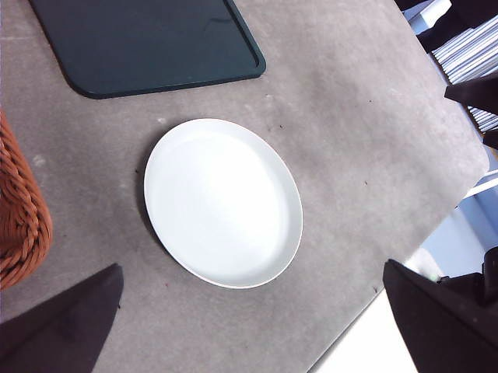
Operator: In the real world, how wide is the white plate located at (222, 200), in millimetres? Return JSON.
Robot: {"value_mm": 186}
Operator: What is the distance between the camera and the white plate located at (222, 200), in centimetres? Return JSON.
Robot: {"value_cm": 38}
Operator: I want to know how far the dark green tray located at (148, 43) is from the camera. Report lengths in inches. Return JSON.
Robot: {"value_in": 16}
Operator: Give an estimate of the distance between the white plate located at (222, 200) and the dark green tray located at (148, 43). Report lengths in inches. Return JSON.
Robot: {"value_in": 8}
